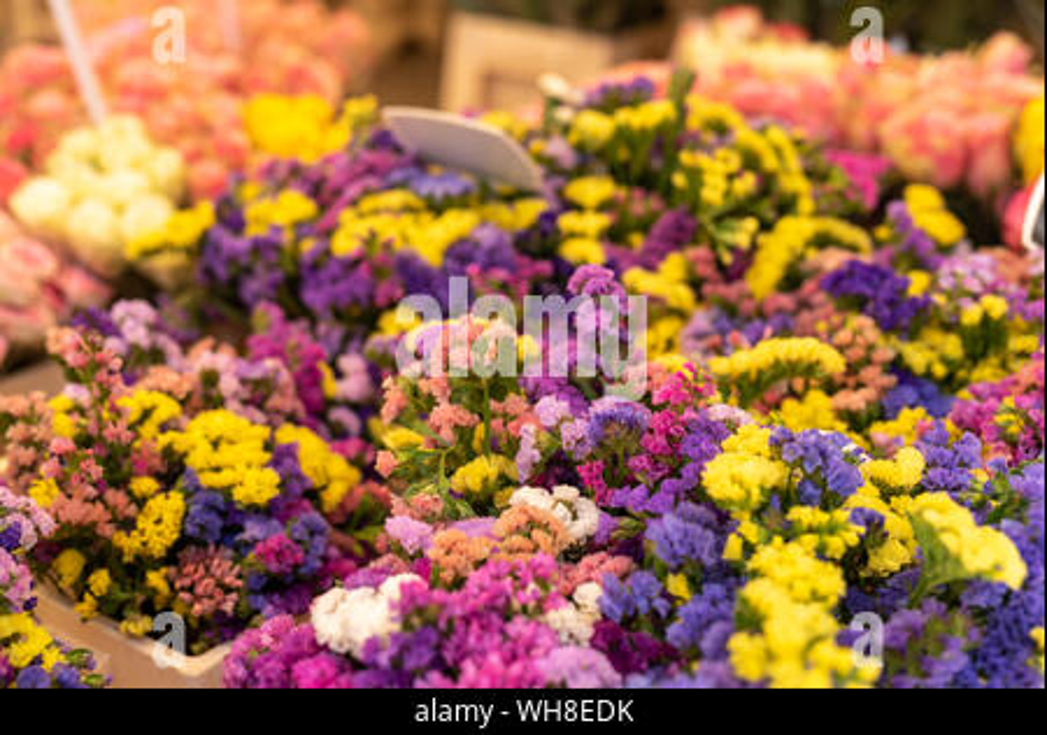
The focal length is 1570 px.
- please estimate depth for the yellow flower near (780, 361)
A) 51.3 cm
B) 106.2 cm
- B
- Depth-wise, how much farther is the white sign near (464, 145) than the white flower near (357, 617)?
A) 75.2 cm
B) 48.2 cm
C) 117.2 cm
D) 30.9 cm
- B
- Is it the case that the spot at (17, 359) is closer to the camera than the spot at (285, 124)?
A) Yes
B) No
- A
